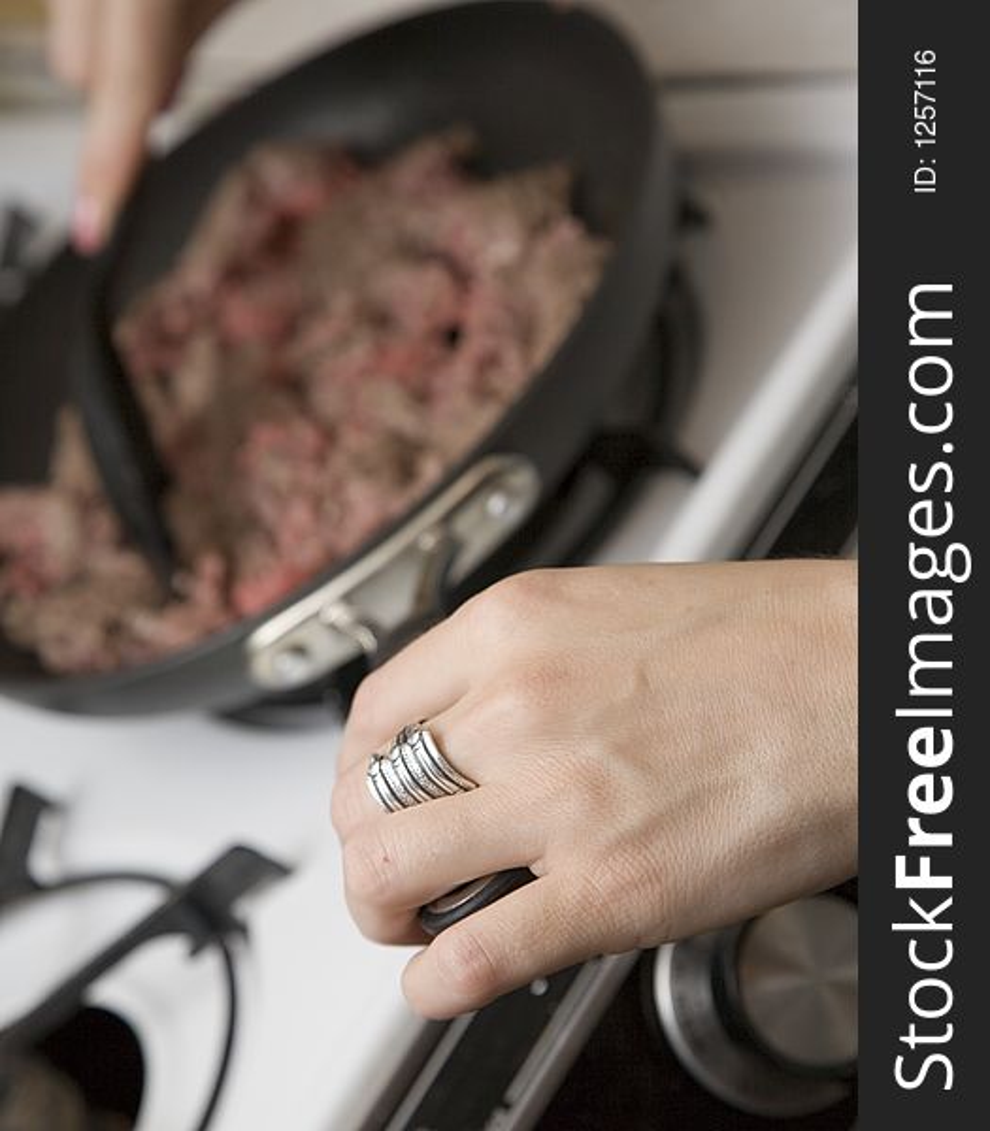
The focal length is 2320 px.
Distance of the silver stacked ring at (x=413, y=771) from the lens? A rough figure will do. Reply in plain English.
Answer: It's roughly 38 centimeters from the lens.
